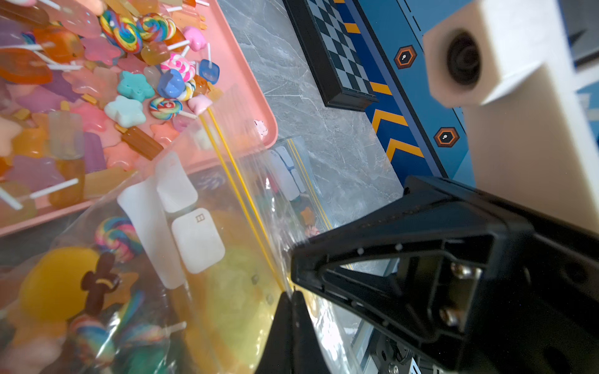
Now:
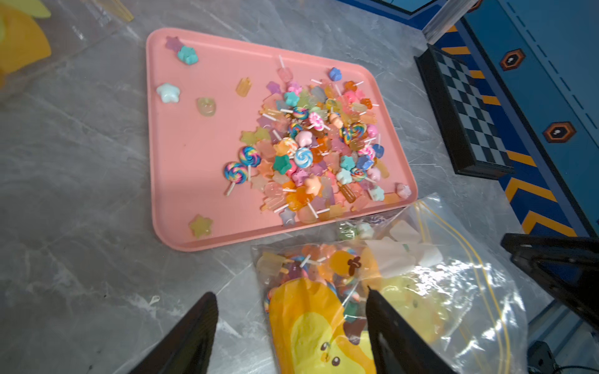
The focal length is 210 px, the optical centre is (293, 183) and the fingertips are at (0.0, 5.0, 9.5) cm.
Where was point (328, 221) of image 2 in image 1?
[72, 208]
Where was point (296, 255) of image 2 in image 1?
out of view
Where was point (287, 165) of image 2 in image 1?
out of view
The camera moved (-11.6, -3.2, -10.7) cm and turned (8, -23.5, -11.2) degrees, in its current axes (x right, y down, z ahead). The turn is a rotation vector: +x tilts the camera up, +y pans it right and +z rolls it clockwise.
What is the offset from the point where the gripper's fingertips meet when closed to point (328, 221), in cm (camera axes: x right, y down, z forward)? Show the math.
In image 1: (72, 208)
Lens distortion: small
With the camera's turn undone = (72, 208) rotated by (-8, 23.5, 11.2) degrees = (200, 202)
Disparity in x = 200 − 328 = -128 px
Pixels from centre = 200 − 293 = -93 px
Depth = (focal length × move right − pixels from centre × move ahead) / disparity = (210 × (-11.6) − (-93) × (-10.7)) / (-128) = (-2436 − 995.1) / (-128) = -3431.1 / (-128) = 26.8 cm
Right of the camera ≈ 4.5 cm
Down from the camera ≈ 4.5 cm
Offset = (right, down, depth) − fingertips = (4.5, 4.5, 26.8) − (0.0, 5.0, 9.5) = (4.5, -0.5, 17.3) cm
Between the fingers? no
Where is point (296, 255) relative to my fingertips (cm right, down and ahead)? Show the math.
In image 1: out of view, so can't triangulate
Depth by eye ≈ 22.3 cm
Right of the camera ≈ 0.4 cm
Down from the camera ≈ 7.2 cm
Offset = (right, down, depth) − fingertips = (0.4, 7.2, 22.3) − (0.0, 5.0, 9.5) = (0.4, 2.2, 12.8) cm
Between the fingers? no
